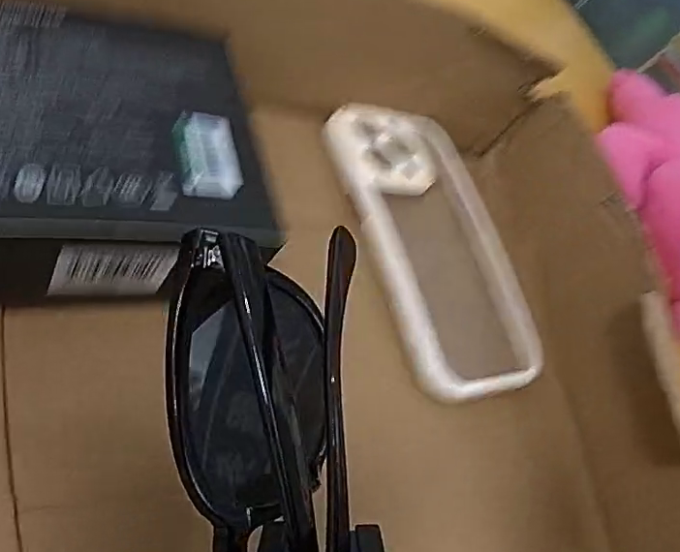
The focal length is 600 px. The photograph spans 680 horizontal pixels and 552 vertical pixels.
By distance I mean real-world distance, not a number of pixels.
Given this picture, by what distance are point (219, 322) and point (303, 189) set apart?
0.14 m

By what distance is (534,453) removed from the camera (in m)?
0.26

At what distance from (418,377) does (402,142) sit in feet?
0.40

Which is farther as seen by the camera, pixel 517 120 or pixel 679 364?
pixel 517 120

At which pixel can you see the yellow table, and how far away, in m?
[597, 51], 0.737 m

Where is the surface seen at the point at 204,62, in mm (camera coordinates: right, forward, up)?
(-48, 207, 80)

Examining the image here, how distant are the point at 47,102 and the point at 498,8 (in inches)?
21.62

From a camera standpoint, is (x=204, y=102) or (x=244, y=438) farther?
(x=204, y=102)

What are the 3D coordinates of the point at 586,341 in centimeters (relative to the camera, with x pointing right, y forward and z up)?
(12.5, 28.4, -3.0)

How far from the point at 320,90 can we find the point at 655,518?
0.849 ft

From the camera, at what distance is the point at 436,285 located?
0.856 ft

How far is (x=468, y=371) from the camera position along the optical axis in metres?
0.25

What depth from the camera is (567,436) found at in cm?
27.6

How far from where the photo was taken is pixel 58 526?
0.14 metres

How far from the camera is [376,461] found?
0.21 metres

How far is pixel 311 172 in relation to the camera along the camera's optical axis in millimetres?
267

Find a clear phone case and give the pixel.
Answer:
(433,254)

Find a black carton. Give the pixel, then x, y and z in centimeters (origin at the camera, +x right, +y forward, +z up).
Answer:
(105, 146), at (-6.7, 16.2, 4.0)

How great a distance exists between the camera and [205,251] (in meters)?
0.13

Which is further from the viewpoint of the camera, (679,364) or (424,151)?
(424,151)
